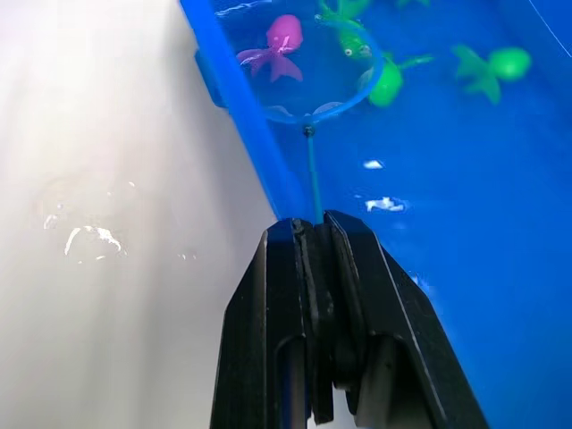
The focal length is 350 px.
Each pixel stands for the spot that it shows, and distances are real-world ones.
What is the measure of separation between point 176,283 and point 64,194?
0.296 feet

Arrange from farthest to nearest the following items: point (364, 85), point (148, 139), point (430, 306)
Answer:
1. point (148, 139)
2. point (364, 85)
3. point (430, 306)

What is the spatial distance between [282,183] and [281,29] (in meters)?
0.105

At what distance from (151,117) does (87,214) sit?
0.072 m

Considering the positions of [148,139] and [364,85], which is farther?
[148,139]

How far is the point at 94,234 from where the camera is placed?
0.195m

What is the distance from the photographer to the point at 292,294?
0.062 m

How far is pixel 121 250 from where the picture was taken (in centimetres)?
19.1

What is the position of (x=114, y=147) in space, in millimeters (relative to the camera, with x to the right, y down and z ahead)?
(-107, -40, 215)

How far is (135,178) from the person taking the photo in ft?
0.680

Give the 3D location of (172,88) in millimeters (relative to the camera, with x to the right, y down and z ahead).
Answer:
(-75, -81, 227)

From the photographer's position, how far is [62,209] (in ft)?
0.659

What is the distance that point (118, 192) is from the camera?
0.670ft

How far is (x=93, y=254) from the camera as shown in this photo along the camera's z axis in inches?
7.52

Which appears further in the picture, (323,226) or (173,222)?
(173,222)

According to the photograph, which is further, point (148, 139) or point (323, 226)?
point (148, 139)

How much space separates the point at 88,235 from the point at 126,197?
1.15 inches

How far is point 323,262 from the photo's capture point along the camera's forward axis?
0.072 m

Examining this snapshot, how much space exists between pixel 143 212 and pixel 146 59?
111mm

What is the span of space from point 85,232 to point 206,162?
79 millimetres

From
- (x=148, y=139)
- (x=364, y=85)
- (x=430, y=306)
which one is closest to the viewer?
(x=430, y=306)

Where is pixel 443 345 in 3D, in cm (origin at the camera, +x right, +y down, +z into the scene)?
(2.5, 2.2, 5.6)

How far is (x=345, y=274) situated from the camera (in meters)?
0.067
